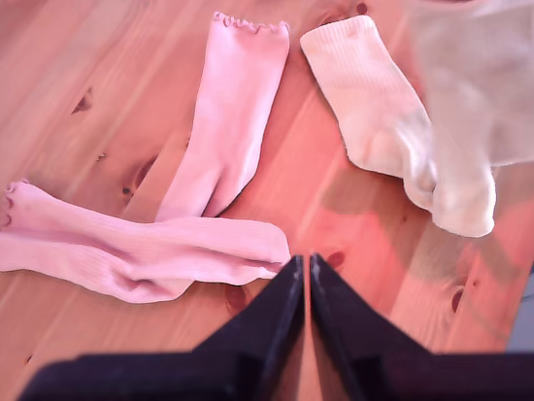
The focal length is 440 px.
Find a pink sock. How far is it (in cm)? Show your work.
Position in the image: (245, 53)
Edges: (194, 113), (262, 133)
Size in pixels = √((262 - 194)² + (133 - 113)²) = 71 px
Real size ≈ 6.4 cm
Distance = focal length · real size / size in pixels = 440 · 6.4 / 71 = 39.7 cm
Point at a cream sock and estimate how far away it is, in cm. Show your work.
Position in the image: (383, 121)
Edges: (339, 22), (416, 204)
Size in pixels = √((416 - 339)² + (204 - 22)²) = 198 px
Real size ≈ 17.7 cm
Distance = focal length · real size / size in pixels = 440 · 17.7 / 198 = 39.3 cm
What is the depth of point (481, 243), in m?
0.35
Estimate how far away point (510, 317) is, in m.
0.34
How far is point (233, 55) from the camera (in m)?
0.41
